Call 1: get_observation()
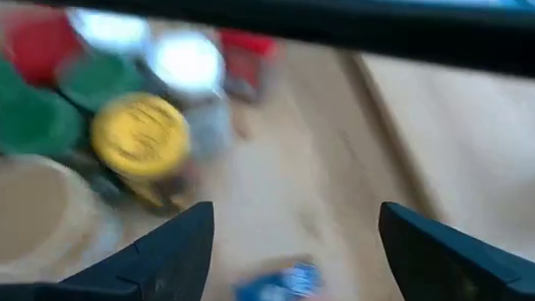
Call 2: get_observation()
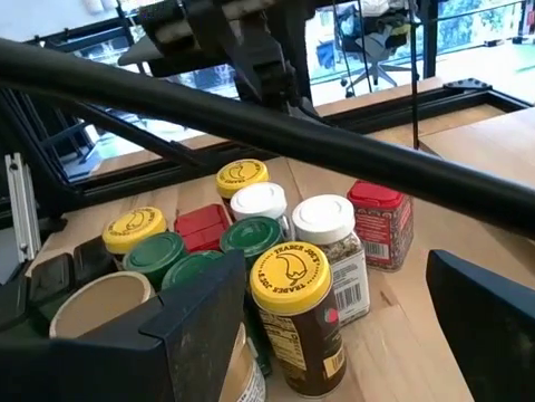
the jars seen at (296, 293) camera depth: 201mm
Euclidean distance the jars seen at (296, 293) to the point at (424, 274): 175mm
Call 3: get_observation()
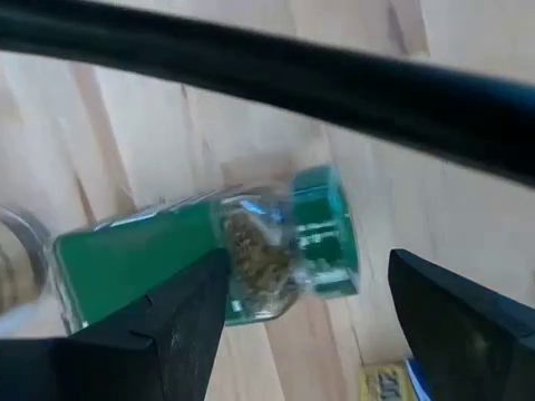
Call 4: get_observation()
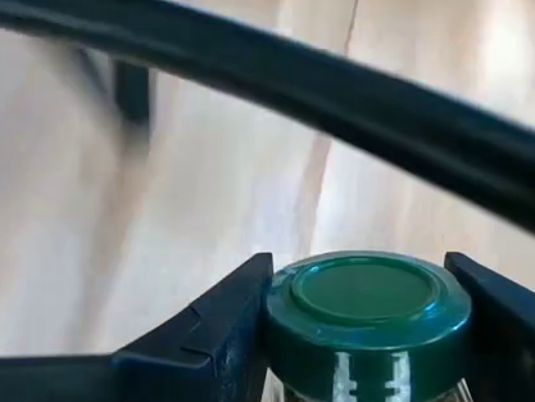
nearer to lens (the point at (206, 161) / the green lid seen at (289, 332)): the green lid seen at (289, 332)
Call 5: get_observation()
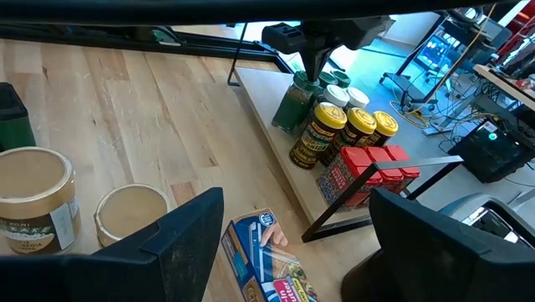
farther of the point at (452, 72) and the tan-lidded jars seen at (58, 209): the point at (452, 72)
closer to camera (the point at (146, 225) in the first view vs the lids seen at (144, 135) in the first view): the lids seen at (144, 135) in the first view
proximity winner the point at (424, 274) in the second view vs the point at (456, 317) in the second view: the point at (456, 317) in the second view
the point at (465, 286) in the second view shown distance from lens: 80mm
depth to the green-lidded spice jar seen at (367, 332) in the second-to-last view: 72mm
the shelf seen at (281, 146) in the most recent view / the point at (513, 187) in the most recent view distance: 3313mm
